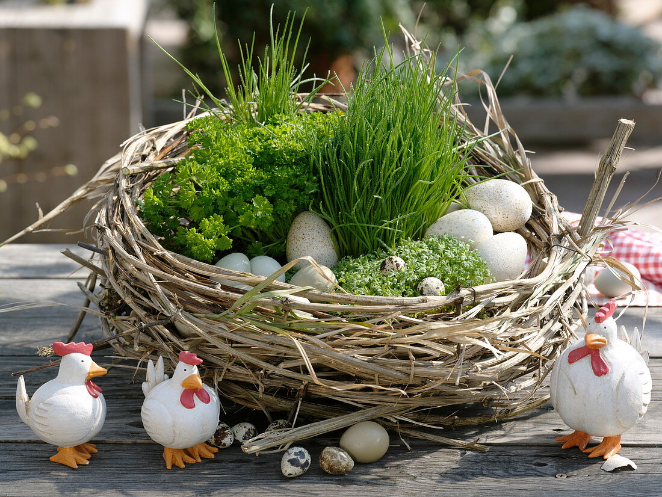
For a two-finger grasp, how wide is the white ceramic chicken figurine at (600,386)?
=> About 93 millimeters
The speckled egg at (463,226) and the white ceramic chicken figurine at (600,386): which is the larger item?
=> The white ceramic chicken figurine
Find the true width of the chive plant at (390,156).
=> About 170 millimeters
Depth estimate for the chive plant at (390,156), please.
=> About 1140 millimeters
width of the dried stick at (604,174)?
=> About 15 millimeters
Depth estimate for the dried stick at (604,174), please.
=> About 1122 millimeters
